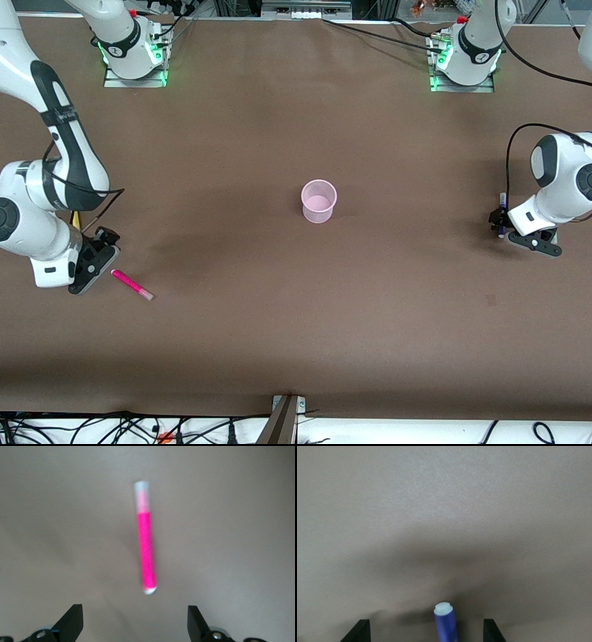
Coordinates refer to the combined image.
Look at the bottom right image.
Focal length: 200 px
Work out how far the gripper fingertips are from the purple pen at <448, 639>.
24 mm.
